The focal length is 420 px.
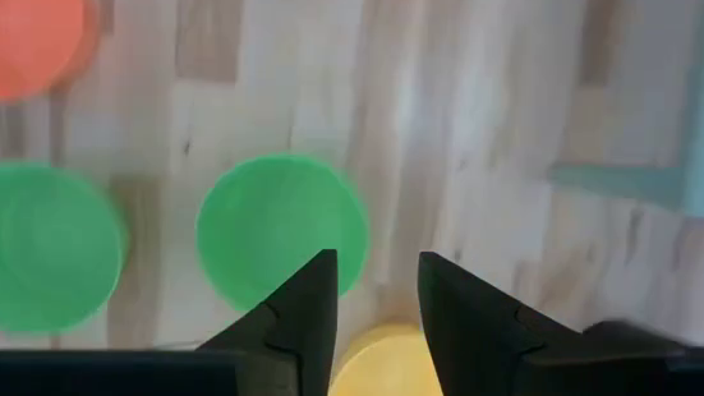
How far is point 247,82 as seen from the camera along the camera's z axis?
307 mm

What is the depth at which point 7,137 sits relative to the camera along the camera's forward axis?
0.292m

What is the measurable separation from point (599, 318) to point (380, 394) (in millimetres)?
208

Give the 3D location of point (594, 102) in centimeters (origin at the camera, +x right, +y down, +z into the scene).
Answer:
(19.8, -7.8, 34.3)

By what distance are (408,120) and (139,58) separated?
203mm

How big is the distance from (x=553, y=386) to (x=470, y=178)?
0.300 meters

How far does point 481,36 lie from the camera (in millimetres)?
323

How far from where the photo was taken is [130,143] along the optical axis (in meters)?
0.303

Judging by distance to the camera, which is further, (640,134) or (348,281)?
(640,134)

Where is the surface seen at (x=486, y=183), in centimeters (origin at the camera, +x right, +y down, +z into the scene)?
(10.9, -1.2, 34.2)

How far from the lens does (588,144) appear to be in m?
0.348

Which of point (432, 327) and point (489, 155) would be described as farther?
point (489, 155)

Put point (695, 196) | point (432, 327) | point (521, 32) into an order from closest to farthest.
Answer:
point (432, 327) < point (695, 196) < point (521, 32)

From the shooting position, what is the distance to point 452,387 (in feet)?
0.275

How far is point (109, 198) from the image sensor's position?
0.973ft

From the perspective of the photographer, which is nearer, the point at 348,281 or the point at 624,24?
the point at 348,281

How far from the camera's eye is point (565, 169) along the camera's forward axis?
34.9 centimetres

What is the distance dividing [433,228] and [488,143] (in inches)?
3.18

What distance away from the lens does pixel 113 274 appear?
0.290 m

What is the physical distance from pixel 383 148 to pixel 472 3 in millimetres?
129

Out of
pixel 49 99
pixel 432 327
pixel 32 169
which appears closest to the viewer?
pixel 432 327

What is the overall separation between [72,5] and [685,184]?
1.283 feet

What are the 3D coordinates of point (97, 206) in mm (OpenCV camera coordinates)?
(-172, 6, 275)
